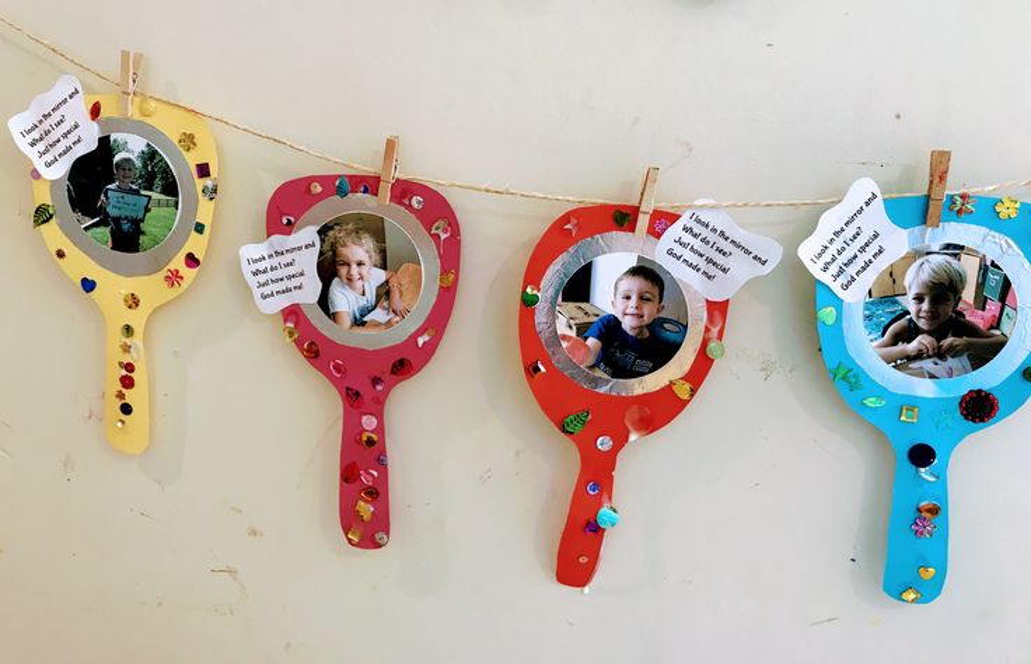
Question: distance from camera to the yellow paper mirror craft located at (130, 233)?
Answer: about 0.758 m

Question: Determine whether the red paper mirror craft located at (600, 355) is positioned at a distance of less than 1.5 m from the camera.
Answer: yes

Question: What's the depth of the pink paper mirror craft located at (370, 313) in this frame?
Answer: about 0.724 m

